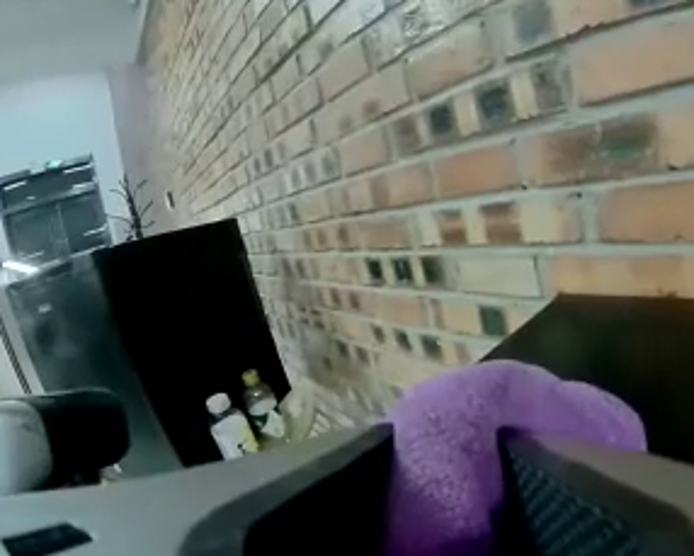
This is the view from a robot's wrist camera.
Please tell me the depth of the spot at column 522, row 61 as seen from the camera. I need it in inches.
10.7
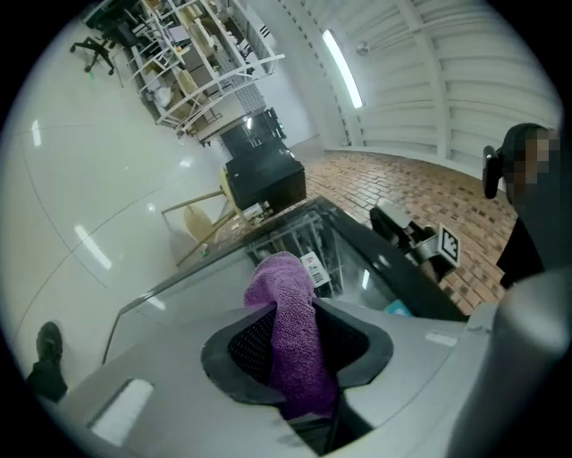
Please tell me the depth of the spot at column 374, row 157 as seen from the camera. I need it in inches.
55.7
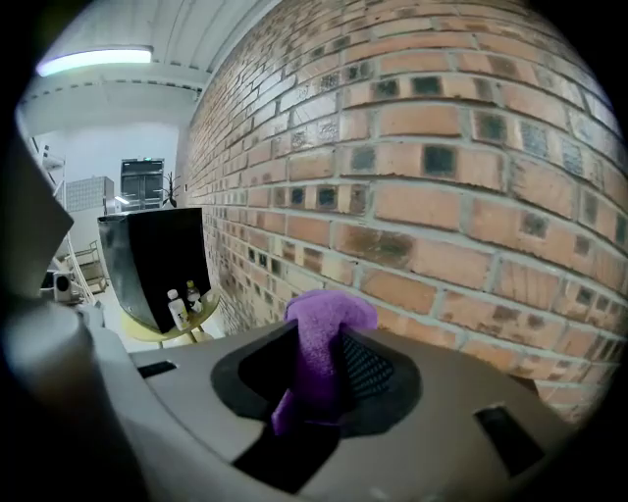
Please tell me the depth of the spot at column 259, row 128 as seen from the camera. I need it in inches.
13.6
